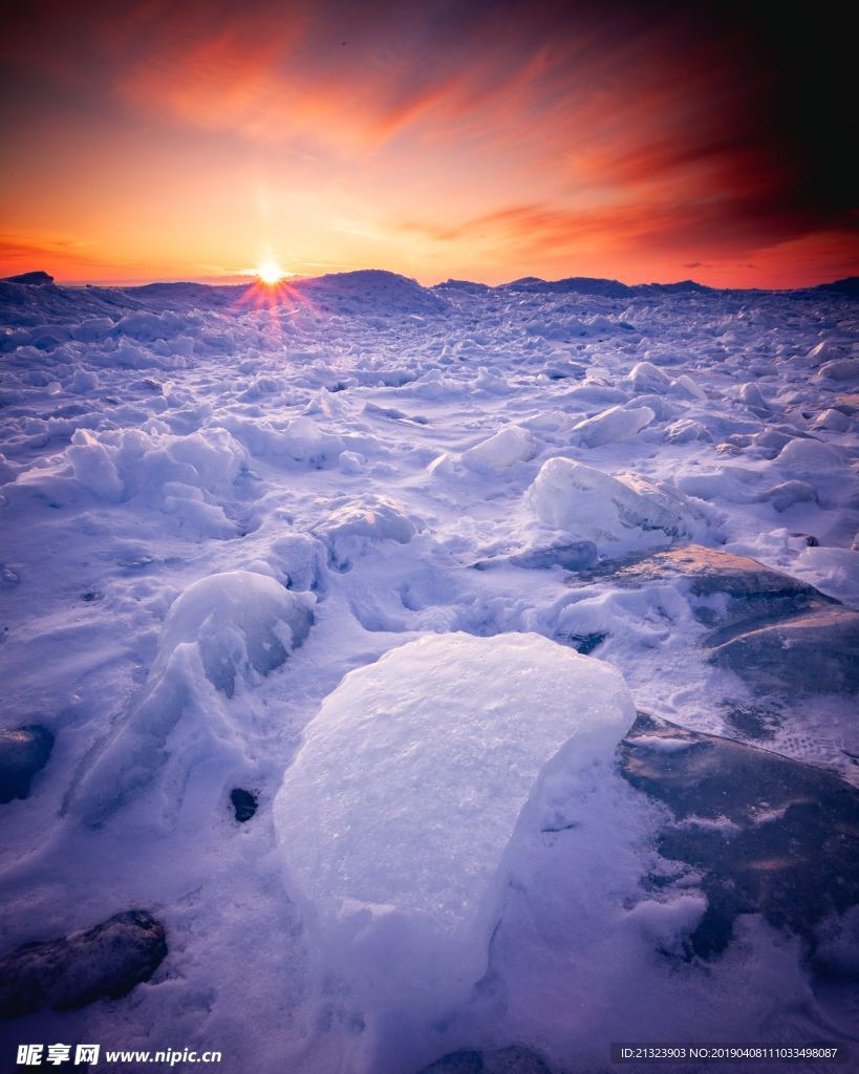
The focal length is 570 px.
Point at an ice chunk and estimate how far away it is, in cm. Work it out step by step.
Location: (432, 804)
Edges: (335, 972), (532, 634)
Apparent size = sqrt((532 - 335)^2 + (972 - 634)^2) = 391 px
Physical size ≈ 55.0 cm
Depth = focal length * physical size / apparent size = 570 * 55.0 / 391 = 80.2 cm
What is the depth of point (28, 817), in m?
0.933
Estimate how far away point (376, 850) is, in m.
0.748
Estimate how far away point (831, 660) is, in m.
1.034
